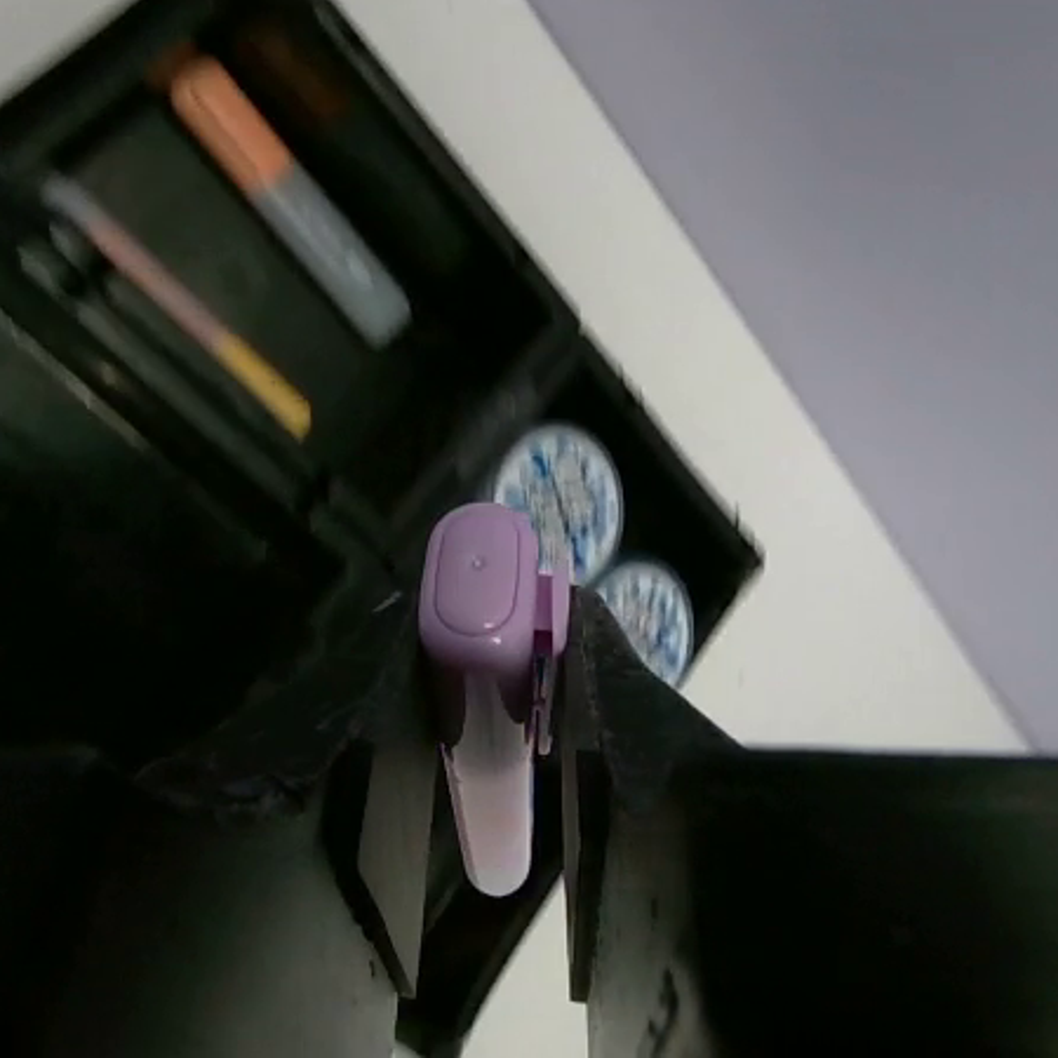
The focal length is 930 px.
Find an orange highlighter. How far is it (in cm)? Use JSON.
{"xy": [280, 189], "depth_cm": 34.5}
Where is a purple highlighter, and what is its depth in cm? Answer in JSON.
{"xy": [485, 614], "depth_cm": 11.7}
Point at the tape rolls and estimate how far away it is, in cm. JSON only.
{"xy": [563, 494], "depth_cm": 35.7}
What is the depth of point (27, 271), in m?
0.249
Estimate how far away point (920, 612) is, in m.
0.615
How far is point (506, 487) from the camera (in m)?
0.342
